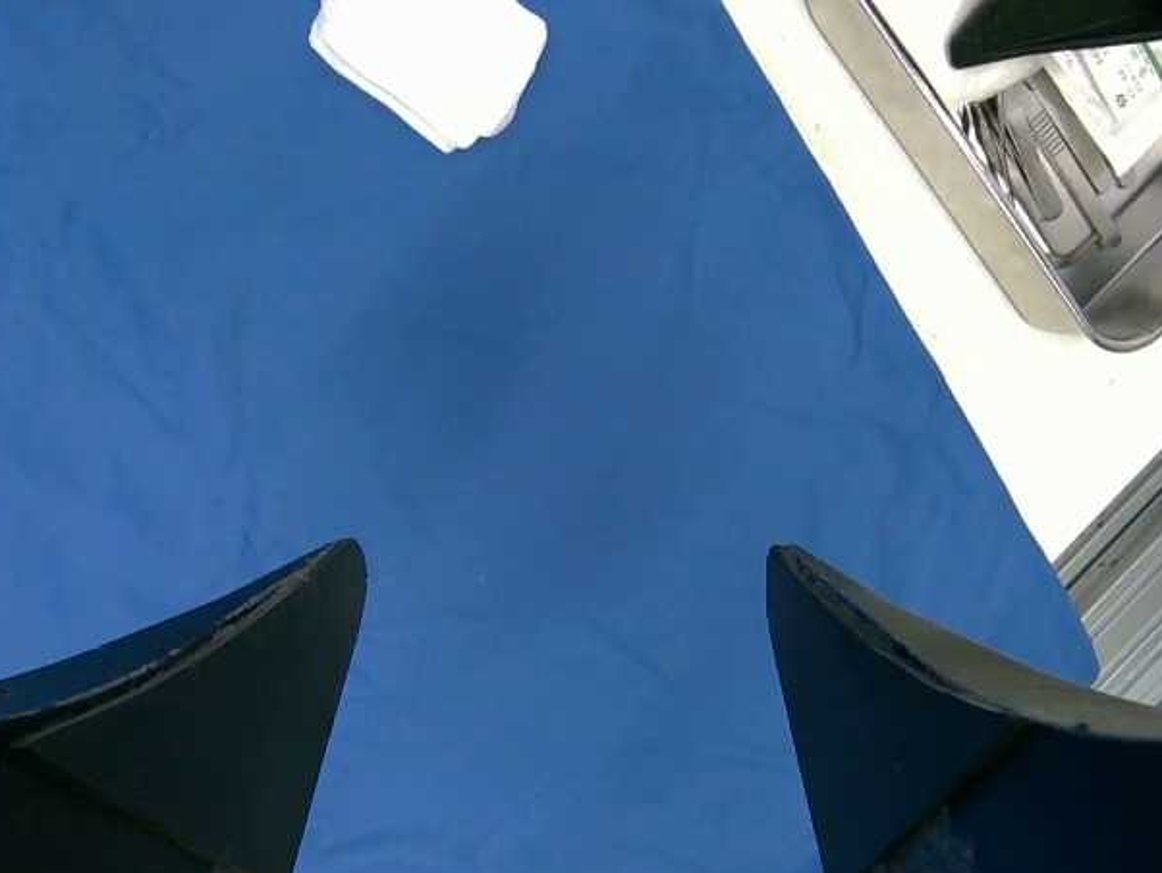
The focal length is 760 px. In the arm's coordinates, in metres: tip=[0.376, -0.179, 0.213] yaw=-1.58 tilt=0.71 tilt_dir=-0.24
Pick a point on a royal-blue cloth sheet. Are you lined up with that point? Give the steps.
Royal-blue cloth sheet: at (585, 358)
Going straight down, the gripper lands at: (500, 423)
Gap right in the image ≈ 0.038 m
Gap up in the image ≈ 0.028 m
Image right, in the arm's axes = (cos(yaw), sin(yaw)) = (cos(-1.58), sin(-1.58)) = (-0.009, -1.000)
Image up, in the arm's axes = (-sin(yaw), cos(yaw)) = (1.000, -0.009)
Move = gap right · image right + gap up · image up = 0.038 · (-0.009, -1.000) + 0.028 · (1.000, -0.009) = (0.028, -0.038) m
New position = tip + move = (0.376, -0.179) + (0.028, -0.038) = (0.404, -0.217) m
Length of the move = √(0.028² + (-0.038)²) = 0.047 m
Lined up (within 0.02 m)? 0.047 ≥ 0.02, so no
